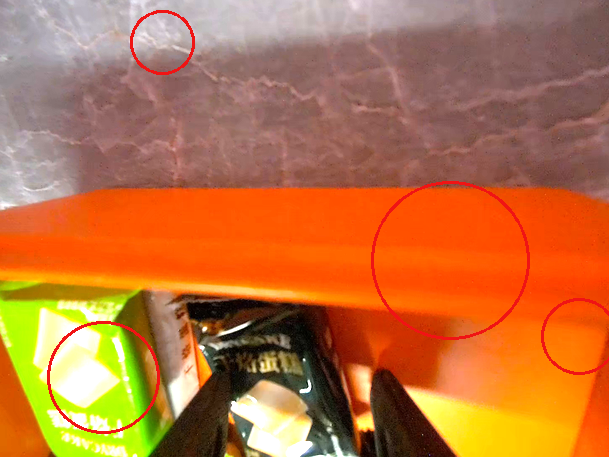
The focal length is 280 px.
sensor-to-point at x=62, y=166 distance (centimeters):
10.7
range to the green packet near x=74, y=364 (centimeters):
8.5
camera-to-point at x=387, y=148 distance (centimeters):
8.5
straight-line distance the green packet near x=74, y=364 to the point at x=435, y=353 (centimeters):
11.6
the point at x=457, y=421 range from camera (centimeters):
10.2
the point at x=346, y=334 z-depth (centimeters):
10.1
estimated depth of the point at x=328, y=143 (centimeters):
8.7
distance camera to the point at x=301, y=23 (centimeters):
8.0
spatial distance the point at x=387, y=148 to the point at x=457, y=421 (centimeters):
9.3
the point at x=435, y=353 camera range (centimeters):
9.7
